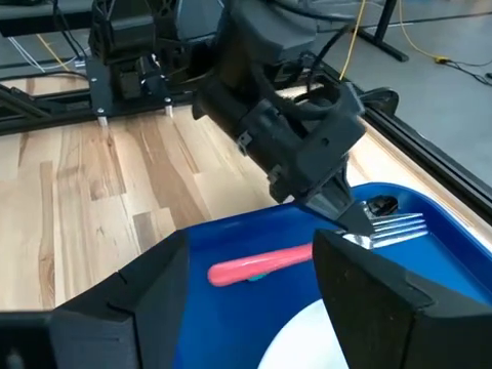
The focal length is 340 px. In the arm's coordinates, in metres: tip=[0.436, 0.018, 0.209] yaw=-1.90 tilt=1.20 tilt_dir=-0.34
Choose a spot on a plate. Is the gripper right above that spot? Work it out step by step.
Plate: at (304, 347)
Spot straight below the gripper: below the image
Error right in the image ≈ 0.054 m
Error up in the image ≈ 0.042 m
Image right, in the arm's axes = (cos(yaw), sin(yaw)) = (cos(-1.90), sin(-1.90)) = (-0.323, -0.946)
Image up, in the arm's axes = (-sin(yaw), cos(yaw)) = (0.946, -0.323)
Move = error right · image right + error up · image up = 0.054 · (-0.323, -0.946) + 0.042 · (0.946, -0.323) = (0.022, -0.065) m
Target = tip + move = (0.436, 0.018) + (0.022, -0.065) = (0.458, -0.047) m
Distance to move = √(0.022² + (-0.065)²) = 0.069 m
Lined up (within 0.02 m)? 0.069 ≥ 0.02, so no
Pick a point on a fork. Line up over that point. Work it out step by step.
Fork: at (398, 229)
Spot straight below the gripper: below the image
Error right in the image ≈ 0.192 m
Error up in the image ≈ 0.185 m
Image right, in the arm's axes = (cos(yaw), sin(yaw)) = (cos(-1.90), sin(-1.90)) = (-0.323, -0.946)
Image up, in the arm's axes = (-sin(yaw), cos(yaw)) = (0.946, -0.323)
Move = error right · image right + error up · image up = 0.192 · (-0.323, -0.946) + 0.185 · (0.946, -0.323) = (0.113, -0.241) m
Target = tip + move = (0.436, 0.018) + (0.113, -0.241) = (0.549, -0.223) m
Distance to move = √(0.113² + (-0.241)²) = 0.266 m
Lined up already (within 0.02 m)? 0.266 ≥ 0.02, so no
